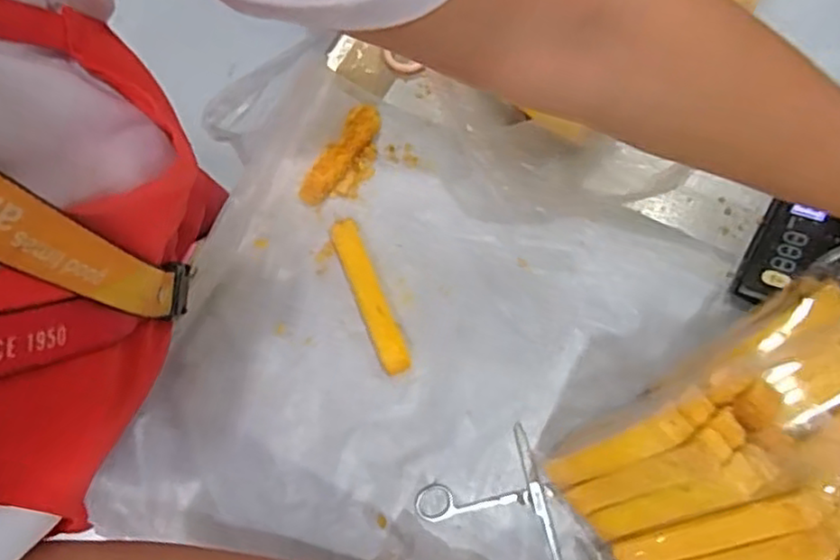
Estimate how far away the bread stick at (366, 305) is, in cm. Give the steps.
Opposite edges: (338, 219), (401, 374)
Physical size ≈ 12.7 cm
Apparent size = √((401 − 338)² + (374 − 219)²) = 167 px
Focal length ≈ 660 px
Depth = focal length × physical size ÷ apparent size = 660 × 12.7 ÷ 167 = 50.2 cm
